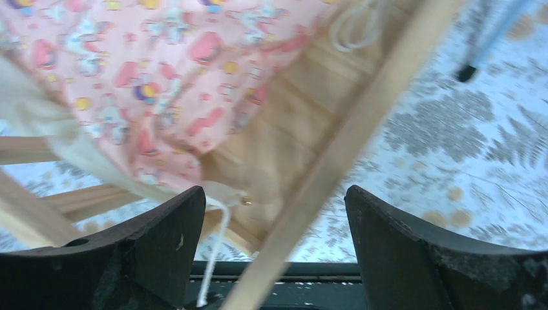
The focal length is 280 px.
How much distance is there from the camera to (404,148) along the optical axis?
0.426 m

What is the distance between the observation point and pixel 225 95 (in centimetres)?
31.2

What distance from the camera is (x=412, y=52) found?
149mm

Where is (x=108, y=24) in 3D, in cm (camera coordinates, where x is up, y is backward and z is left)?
(13.7, -28.5, 17.3)

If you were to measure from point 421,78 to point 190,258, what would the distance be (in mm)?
419

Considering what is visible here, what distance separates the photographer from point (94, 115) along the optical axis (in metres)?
0.294

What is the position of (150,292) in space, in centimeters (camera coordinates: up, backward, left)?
(-4.2, -8.7, 3.9)

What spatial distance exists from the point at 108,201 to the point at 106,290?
24.3 cm

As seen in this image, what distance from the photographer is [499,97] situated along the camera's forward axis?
1.305ft

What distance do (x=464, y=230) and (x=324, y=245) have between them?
21.4cm

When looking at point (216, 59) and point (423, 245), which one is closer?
point (423, 245)

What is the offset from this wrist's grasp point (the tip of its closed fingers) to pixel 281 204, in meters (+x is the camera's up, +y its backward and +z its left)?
(-0.042, -0.218, -0.007)

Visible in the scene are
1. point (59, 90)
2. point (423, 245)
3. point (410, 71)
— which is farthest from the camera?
point (59, 90)

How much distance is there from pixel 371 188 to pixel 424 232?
1.219ft

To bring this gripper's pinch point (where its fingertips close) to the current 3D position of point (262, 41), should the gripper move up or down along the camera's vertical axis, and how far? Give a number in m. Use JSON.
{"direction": "up", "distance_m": 0.134}

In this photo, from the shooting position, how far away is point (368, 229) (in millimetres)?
113

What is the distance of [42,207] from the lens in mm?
210

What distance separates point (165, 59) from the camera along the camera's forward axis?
0.284m

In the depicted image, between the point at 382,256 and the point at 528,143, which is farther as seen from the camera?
the point at 528,143

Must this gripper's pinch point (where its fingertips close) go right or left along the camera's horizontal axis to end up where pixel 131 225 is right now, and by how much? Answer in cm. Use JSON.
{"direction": "left", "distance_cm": 4.8}

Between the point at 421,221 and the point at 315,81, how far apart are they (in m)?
0.277

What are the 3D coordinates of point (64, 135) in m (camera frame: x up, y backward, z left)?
(0.025, -0.296, 0.227)

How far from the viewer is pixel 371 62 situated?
332 mm

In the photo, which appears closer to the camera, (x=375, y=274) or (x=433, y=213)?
(x=375, y=274)

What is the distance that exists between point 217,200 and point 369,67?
0.788ft

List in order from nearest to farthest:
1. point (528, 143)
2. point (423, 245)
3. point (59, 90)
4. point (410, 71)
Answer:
1. point (423, 245)
2. point (410, 71)
3. point (59, 90)
4. point (528, 143)

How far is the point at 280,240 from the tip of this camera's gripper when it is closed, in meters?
0.036
